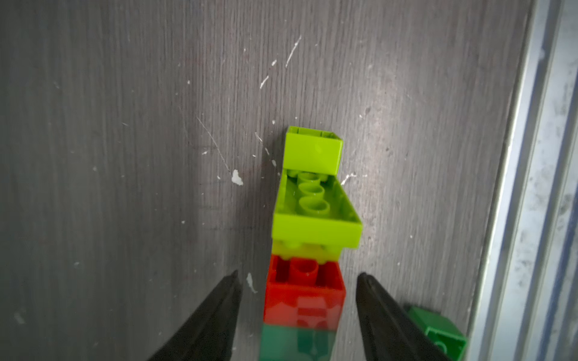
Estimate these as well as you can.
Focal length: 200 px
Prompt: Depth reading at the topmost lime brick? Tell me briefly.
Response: The topmost lime brick sits about 10.1 cm away.

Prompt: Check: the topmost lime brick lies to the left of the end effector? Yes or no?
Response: No.

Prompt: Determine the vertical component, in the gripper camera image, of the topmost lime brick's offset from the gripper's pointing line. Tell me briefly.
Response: 5.3 cm up.

